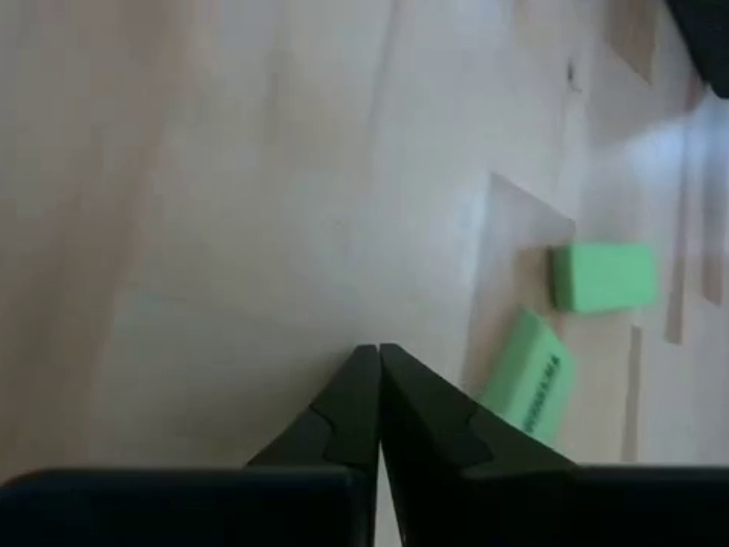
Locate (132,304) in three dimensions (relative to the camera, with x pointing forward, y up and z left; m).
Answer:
(0.082, -0.005, 0.040)

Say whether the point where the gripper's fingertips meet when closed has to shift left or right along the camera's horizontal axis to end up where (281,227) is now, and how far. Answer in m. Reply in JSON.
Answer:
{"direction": "left", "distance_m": 0.021}

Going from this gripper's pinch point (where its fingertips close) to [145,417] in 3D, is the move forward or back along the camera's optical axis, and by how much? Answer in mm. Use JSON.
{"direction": "back", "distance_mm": 27}

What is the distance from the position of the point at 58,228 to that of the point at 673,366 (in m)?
0.231

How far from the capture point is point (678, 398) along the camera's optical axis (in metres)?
0.215

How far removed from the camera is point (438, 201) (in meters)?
0.129

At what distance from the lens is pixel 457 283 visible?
0.133 meters

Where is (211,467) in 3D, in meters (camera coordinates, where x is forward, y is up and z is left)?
(0.089, -0.036, 0.029)

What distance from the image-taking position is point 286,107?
10.2 centimetres

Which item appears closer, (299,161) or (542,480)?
(542,480)

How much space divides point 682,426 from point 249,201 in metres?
0.214

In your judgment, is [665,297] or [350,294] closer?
[350,294]

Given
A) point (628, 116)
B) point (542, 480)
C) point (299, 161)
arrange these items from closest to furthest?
point (542, 480) < point (299, 161) < point (628, 116)

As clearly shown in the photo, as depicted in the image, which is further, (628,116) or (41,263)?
(628,116)

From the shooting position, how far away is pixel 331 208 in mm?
108

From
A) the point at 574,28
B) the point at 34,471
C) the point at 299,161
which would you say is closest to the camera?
the point at 34,471

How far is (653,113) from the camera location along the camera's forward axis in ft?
0.692

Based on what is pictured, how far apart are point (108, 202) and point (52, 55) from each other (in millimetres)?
25

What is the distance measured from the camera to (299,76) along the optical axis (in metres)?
0.104

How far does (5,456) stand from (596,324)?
0.562ft

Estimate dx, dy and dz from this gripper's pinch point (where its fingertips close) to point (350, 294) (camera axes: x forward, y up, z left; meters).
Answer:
(0.001, 0.015, 0.007)

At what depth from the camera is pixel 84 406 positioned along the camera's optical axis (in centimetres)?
7.7

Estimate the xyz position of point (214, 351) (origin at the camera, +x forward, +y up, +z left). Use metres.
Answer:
(0.091, -0.015, 0.028)

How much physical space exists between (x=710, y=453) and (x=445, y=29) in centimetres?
22.6

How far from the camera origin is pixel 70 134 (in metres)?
0.077

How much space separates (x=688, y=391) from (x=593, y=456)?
0.269 ft

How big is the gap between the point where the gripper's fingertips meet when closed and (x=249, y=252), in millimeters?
38
